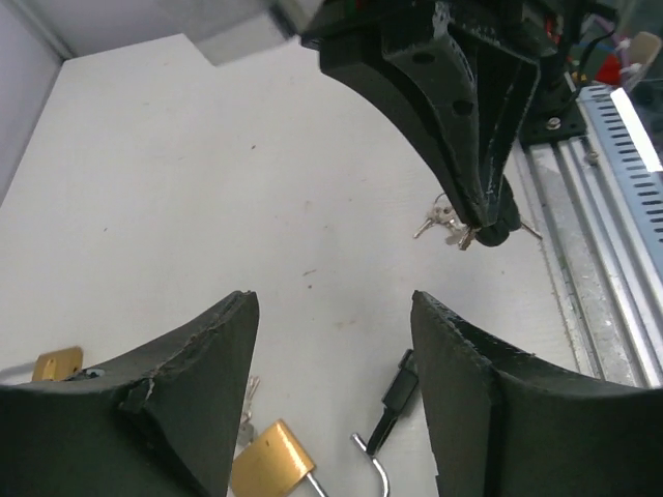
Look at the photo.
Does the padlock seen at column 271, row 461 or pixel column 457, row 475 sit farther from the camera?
padlock seen at column 271, row 461

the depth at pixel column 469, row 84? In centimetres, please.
14.4

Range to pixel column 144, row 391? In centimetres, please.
6.3

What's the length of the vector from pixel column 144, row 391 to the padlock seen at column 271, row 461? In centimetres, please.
31.6

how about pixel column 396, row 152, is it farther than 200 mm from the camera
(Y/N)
Y

